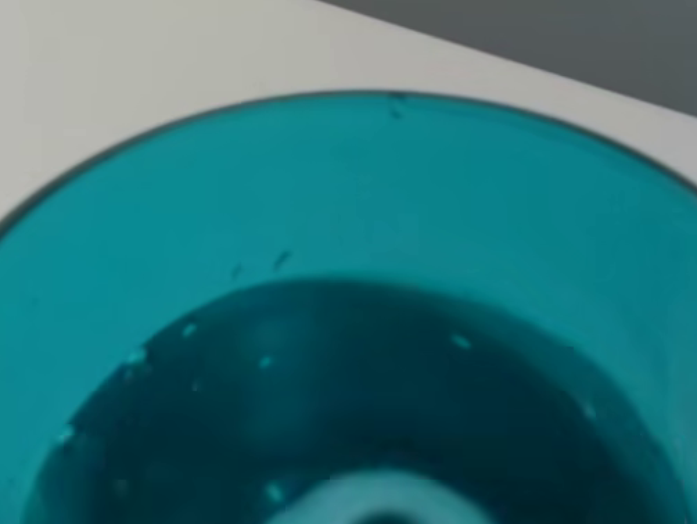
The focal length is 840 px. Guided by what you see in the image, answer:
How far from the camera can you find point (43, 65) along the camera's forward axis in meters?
0.281

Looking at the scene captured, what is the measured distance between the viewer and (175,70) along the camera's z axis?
27.6cm

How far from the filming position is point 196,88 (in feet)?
0.880

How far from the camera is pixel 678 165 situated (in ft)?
0.763

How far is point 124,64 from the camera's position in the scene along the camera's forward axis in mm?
280

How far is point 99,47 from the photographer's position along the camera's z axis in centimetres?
28.6

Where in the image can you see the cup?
[330, 363]

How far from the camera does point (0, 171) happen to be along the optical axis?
0.802 ft
